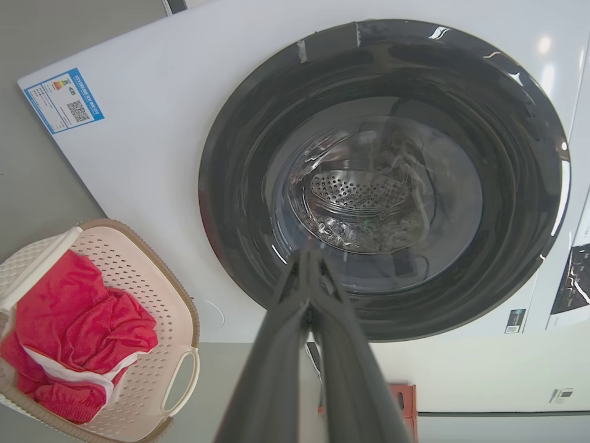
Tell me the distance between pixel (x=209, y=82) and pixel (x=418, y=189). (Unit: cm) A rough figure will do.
32cm
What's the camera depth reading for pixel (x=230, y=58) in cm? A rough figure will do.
35cm
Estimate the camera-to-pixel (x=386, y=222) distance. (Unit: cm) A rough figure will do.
49cm
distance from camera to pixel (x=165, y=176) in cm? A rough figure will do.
47cm
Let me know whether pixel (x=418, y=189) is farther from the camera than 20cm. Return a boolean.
True
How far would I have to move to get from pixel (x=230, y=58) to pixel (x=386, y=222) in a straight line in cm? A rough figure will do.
33cm
